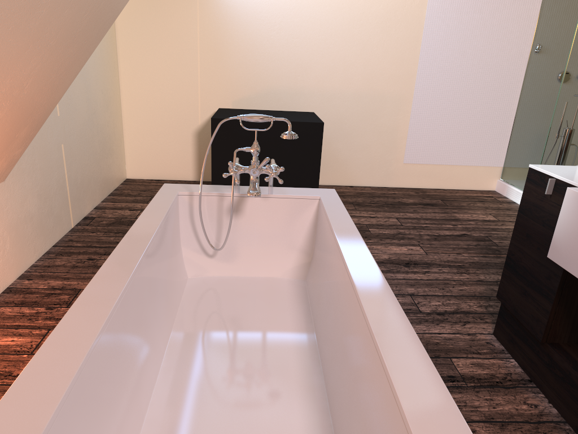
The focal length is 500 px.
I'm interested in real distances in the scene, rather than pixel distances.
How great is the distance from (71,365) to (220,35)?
14.0 feet

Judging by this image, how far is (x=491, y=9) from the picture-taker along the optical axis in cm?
470

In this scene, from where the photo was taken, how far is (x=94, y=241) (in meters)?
3.39

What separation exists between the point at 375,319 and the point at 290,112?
3603 mm

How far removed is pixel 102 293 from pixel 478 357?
173 centimetres

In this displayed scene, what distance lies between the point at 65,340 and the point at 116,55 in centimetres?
423

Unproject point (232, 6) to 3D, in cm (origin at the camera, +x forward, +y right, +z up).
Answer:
(459, -52, 211)

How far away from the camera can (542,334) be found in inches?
79.1

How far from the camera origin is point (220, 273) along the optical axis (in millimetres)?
2252

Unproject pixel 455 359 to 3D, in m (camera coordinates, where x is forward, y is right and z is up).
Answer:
(2.25, 0.75, -0.55)

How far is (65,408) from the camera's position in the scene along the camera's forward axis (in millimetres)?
890

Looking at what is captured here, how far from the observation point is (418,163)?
520cm

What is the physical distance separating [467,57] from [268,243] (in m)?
3.61

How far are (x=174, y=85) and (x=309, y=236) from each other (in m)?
3.14

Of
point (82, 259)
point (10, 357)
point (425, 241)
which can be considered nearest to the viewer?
point (10, 357)

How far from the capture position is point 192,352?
5.50ft

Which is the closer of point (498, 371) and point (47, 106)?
point (498, 371)

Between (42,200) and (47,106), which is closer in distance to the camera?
(47,106)

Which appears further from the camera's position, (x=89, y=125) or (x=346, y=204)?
(x=346, y=204)

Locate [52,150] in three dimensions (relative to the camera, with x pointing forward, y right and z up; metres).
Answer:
(3.24, -1.53, 0.56)

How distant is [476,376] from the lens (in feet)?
7.01

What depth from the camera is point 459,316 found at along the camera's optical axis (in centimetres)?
263

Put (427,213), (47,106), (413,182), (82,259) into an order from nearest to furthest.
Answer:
(47,106)
(82,259)
(427,213)
(413,182)
